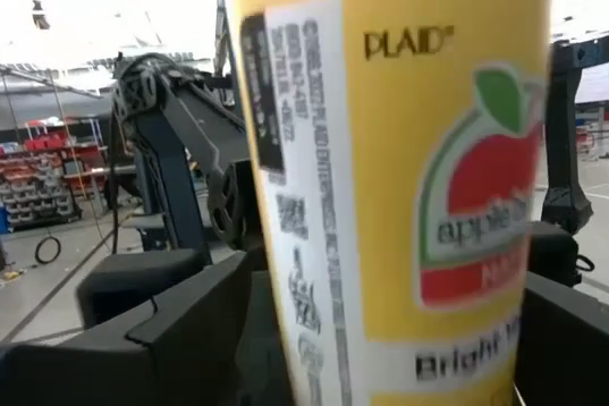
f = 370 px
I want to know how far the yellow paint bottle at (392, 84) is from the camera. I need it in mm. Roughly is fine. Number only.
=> 44
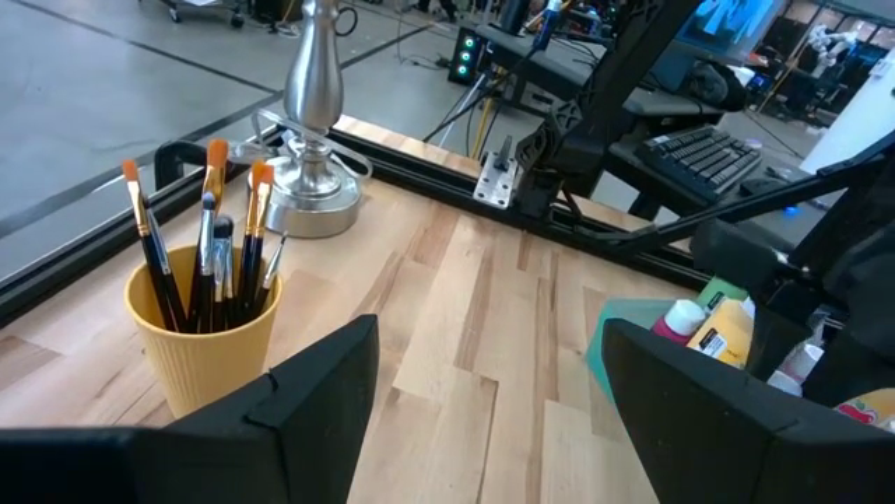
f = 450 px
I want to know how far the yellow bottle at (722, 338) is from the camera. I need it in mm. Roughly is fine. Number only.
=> 340
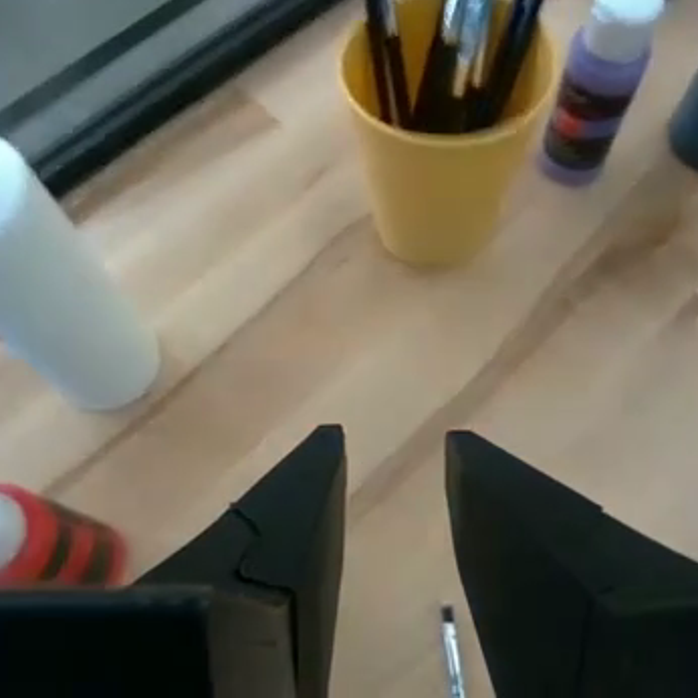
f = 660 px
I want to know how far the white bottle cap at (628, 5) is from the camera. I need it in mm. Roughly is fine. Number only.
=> 251
